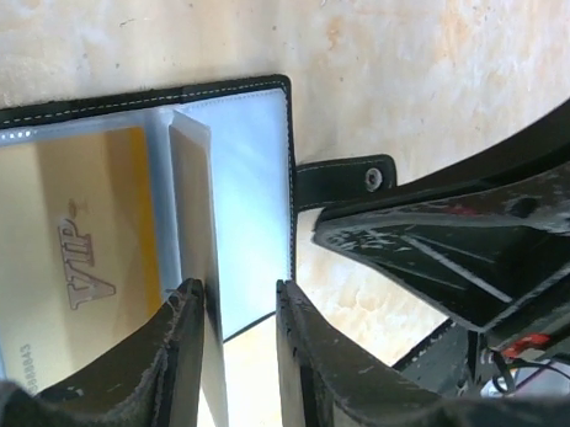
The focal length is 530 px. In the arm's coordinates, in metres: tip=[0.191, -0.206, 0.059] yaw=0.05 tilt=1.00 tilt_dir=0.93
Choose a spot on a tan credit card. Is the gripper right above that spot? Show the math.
Tan credit card: pixel (62, 204)
Going straight down, the gripper lands at: (143, 264)
Gap right in the image ≈ -0.030 m
Gap up in the image ≈ 0.024 m
Image right, in the arm's axes = (cos(yaw), sin(yaw)) = (cos(0.05), sin(0.05)) = (0.999, 0.050)
Image up, in the arm's axes = (-sin(yaw), cos(yaw)) = (-0.050, 0.999)
Move = gap right * image right + gap up * image up = -0.030 * (0.999, 0.050) + 0.024 * (-0.050, 0.999) = (-0.031, 0.022) m
New position = tip + move = (0.191, -0.206) + (-0.031, 0.022) = (0.160, -0.184) m
Length of the move = sqrt((-0.031)^2 + 0.022^2) = 0.038 m
Lined up (within 0.02 m)? 0.038 >= 0.02, so no
